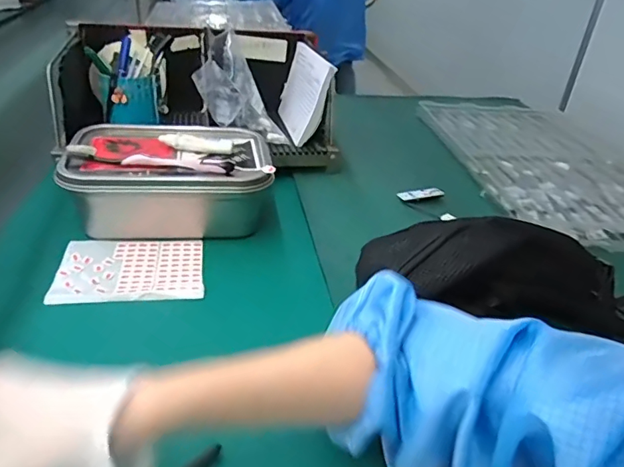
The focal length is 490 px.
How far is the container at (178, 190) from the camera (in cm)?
62.6
